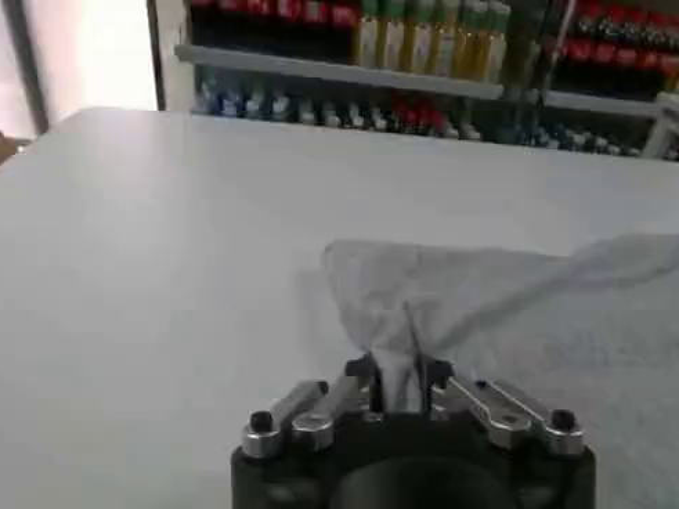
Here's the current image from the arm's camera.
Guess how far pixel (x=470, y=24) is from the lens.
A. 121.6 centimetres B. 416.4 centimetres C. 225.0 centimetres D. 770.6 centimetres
A
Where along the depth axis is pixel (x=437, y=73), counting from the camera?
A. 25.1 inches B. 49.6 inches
B
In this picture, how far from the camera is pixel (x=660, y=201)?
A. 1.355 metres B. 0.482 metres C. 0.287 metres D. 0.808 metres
B
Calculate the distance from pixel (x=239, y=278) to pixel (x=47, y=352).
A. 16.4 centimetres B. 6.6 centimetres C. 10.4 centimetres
C
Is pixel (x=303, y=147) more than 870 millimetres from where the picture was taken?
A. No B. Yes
A
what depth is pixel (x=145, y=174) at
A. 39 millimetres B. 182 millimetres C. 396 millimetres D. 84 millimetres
C
